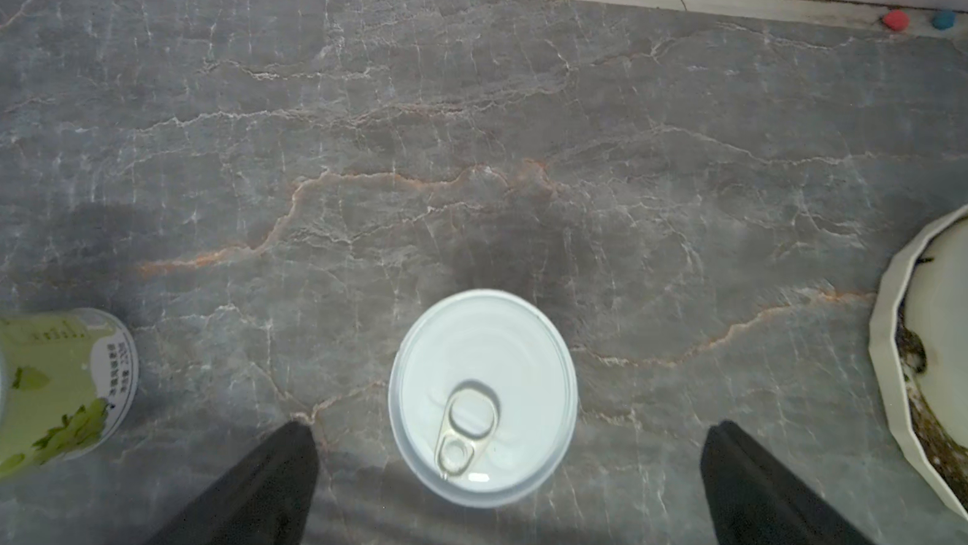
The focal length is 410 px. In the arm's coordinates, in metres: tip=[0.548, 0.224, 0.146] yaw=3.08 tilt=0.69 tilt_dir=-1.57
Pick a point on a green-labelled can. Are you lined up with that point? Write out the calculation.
Green-labelled can: pixel (25, 383)
Where the gripper would land if lowered vertically: (514, 395)
Error right in the picture: about -0.215 m
Error up in the picture: about -0.001 m
Picture right, in the arm's axes = (cos(yaw), sin(yaw)) = (cos(3.08), sin(3.08)) = (-0.998, 0.062)
Picture up, in the arm's axes = (-sin(yaw), cos(yaw)) = (-0.062, -0.998)
Move = error right * picture right + error up * picture up = -0.215 * (-0.998, 0.062) + (-0.001) * (-0.062, -0.998) = (0.215, -0.012) m
Goal = tip + move = (0.548, 0.224) + (0.215, -0.012) = (0.763, 0.212) m
Length of the move = sqrt(0.215^2 + (-0.012)^2) = 0.215 m
Lined up (within 0.02 m)? 0.215 >= 0.02, so no
